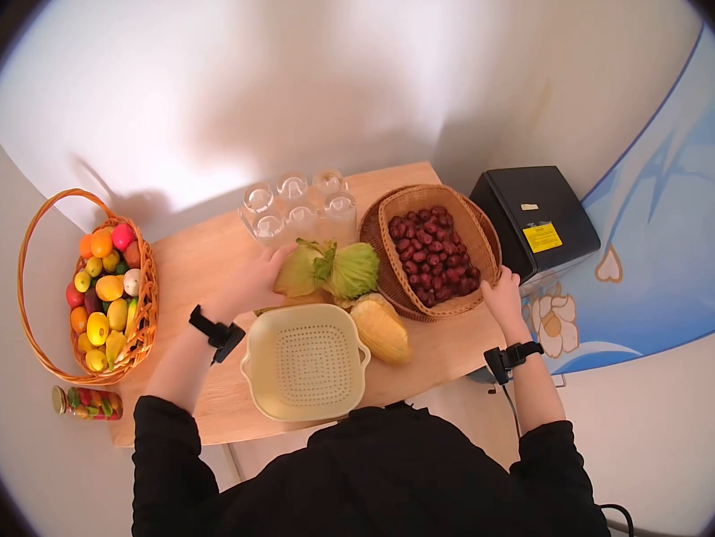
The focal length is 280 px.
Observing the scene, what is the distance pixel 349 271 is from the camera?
514 mm

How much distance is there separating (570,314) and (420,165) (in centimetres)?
74.9

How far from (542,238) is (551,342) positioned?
0.629 meters

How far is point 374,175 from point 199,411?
78.9 centimetres

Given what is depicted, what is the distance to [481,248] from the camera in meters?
0.583

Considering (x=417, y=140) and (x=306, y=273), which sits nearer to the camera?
(x=306, y=273)

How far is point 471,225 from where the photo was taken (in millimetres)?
604

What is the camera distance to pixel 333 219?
1.772 ft

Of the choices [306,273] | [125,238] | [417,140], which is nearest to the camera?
[306,273]

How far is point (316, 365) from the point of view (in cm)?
56.1

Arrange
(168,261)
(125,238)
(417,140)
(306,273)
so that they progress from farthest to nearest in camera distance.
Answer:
(417,140)
(168,261)
(125,238)
(306,273)

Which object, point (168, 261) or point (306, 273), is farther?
point (168, 261)

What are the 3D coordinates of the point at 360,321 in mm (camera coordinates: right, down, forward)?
(5, 102, 523)

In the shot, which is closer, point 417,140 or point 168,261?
point 168,261

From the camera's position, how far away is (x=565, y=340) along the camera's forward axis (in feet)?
2.632

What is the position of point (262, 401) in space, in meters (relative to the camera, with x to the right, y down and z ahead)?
(-0.192, 0.264, 0.480)

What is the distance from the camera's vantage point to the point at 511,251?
57.7cm

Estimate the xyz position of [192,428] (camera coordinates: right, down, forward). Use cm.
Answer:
(-22.6, 21.2, 27.6)

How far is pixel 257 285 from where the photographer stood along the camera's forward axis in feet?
1.350

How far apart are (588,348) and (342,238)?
921 millimetres

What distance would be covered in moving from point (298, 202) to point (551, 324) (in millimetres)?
1016

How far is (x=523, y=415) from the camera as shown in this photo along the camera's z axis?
12.76 inches

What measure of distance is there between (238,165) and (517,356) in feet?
2.507
